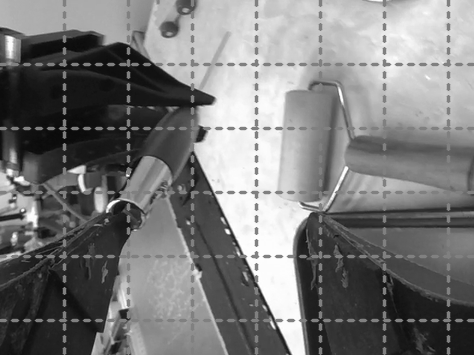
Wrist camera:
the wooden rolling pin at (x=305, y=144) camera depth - 29.9 cm.
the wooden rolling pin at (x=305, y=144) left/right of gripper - Right.
